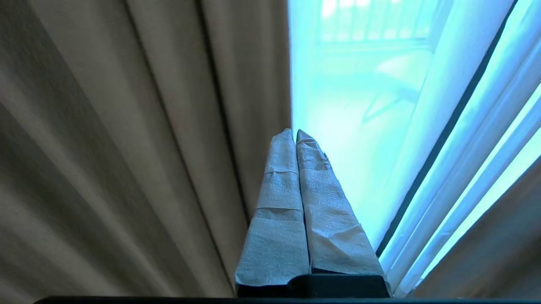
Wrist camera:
So how far away from us is the spot at (x=160, y=111) in this picture?
about 38.5cm
So how far away from us is the spot at (x=193, y=157) in this picture?
about 44.3cm
So how far away from us is the spot at (x=155, y=91) in this picture?
about 36.5cm
So how far away from us is the spot at (x=160, y=64) in this picture?
about 34.4cm
So how far away from us is the spot at (x=176, y=135) in this picture?
about 41.1cm
